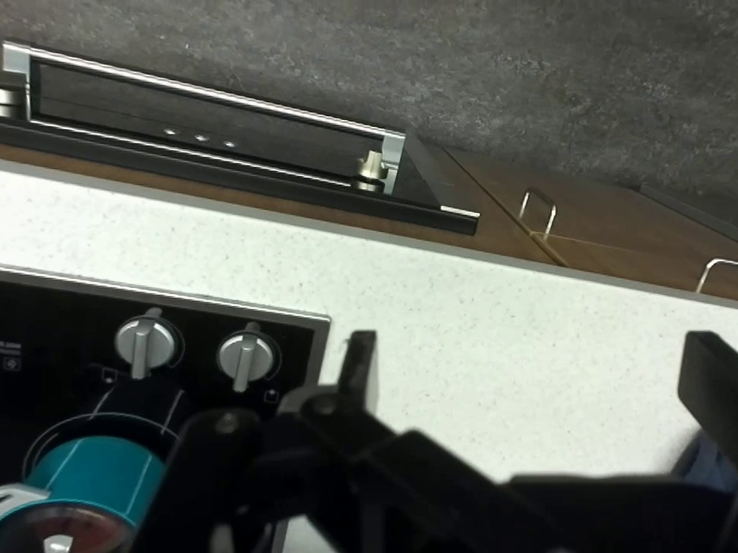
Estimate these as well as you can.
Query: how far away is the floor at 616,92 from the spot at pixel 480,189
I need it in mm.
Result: 601 mm or so.
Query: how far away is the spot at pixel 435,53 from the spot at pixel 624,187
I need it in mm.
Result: 540 mm or so.
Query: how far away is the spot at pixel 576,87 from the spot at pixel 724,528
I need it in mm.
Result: 1272 mm or so.
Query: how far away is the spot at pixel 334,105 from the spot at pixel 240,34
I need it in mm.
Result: 219 mm or so.
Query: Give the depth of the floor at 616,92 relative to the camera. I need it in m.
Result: Somewhere near 1.199 m.
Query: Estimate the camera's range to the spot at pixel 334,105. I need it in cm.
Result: Looks like 118.4 cm.
